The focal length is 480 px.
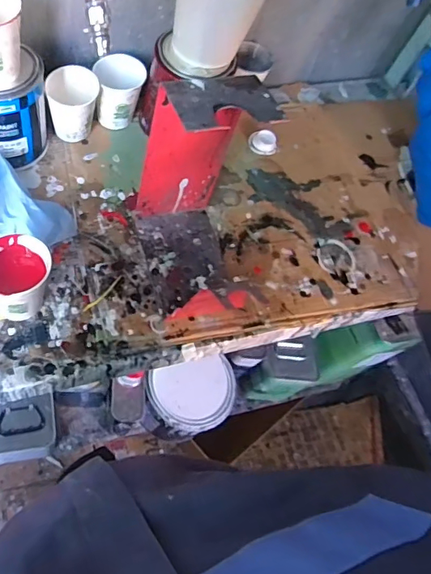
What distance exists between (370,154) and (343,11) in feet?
0.721

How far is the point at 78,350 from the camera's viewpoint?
52.4cm

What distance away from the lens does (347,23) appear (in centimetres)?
75.7

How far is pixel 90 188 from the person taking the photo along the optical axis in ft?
2.009

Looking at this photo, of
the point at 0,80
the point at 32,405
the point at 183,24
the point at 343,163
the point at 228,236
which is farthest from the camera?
the point at 32,405

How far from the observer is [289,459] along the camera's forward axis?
1.459 m

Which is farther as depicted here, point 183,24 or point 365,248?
point 365,248

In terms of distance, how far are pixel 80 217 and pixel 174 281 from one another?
5.77 inches

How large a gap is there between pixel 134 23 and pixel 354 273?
44.0 centimetres

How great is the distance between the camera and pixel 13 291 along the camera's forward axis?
0.445m

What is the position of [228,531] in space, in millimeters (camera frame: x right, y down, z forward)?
(2, 151, 336)

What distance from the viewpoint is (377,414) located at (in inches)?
60.73

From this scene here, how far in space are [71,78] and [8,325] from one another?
339mm

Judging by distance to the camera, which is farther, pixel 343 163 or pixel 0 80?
pixel 343 163

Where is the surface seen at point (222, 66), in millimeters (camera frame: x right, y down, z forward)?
(5, -280, 582)

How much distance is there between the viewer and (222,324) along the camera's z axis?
591 millimetres

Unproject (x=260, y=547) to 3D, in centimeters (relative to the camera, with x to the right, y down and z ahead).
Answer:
(2.0, 14.6, 31.0)

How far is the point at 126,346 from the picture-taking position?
54.7 cm

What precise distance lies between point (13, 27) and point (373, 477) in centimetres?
50.0

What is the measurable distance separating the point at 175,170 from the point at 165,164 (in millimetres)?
21

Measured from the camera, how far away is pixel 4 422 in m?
0.822

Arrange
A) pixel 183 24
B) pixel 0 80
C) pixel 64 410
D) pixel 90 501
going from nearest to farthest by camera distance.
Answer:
1. pixel 90 501
2. pixel 0 80
3. pixel 183 24
4. pixel 64 410

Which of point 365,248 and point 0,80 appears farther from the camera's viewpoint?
point 365,248
